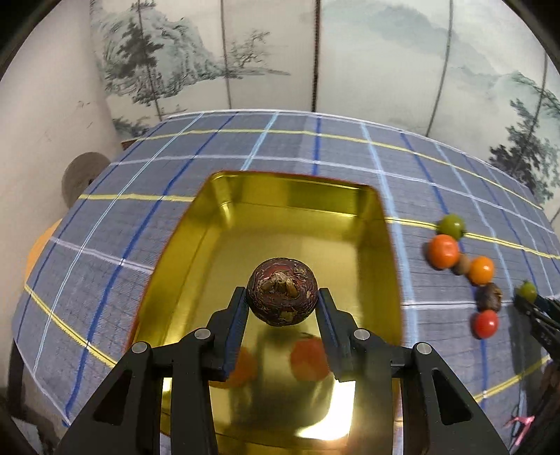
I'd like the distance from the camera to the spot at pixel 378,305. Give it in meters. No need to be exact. Estimated at 0.17m.
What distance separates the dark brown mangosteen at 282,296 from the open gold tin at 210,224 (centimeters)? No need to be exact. Looks like 14cm.
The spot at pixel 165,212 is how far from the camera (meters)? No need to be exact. 0.25m from the camera.
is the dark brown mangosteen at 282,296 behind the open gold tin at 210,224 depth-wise No.
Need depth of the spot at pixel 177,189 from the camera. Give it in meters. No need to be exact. Somewhere near 0.28m.
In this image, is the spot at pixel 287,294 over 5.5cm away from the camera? Yes.
